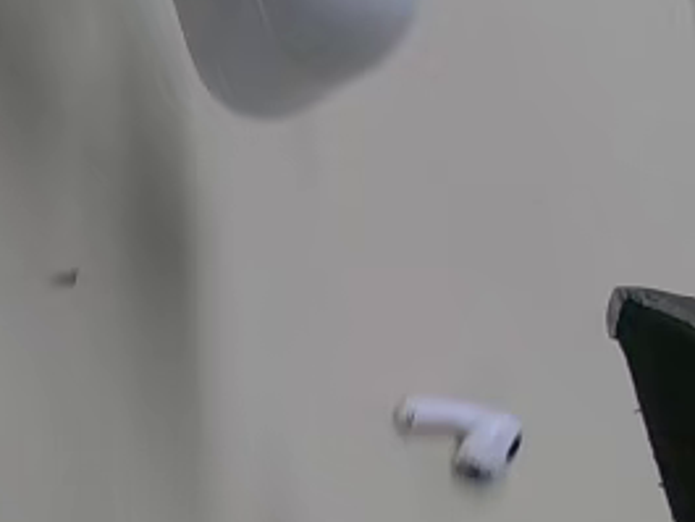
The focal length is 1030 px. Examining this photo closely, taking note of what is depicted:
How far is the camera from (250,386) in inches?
9.06

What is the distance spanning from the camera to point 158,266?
22.9 centimetres

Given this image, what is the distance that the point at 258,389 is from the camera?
0.759 ft

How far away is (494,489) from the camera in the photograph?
24.9cm

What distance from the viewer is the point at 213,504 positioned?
216 millimetres

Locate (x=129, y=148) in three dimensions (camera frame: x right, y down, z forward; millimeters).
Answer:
(-51, -26, 236)

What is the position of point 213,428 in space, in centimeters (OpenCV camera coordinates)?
(-2.9, 3.6, 22.2)

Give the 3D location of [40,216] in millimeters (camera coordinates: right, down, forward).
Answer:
(-67, -10, 219)

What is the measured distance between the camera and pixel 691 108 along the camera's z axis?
0.346 meters

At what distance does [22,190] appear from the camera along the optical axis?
0.219 m

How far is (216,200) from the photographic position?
0.243 meters

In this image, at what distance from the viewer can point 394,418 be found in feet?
0.804
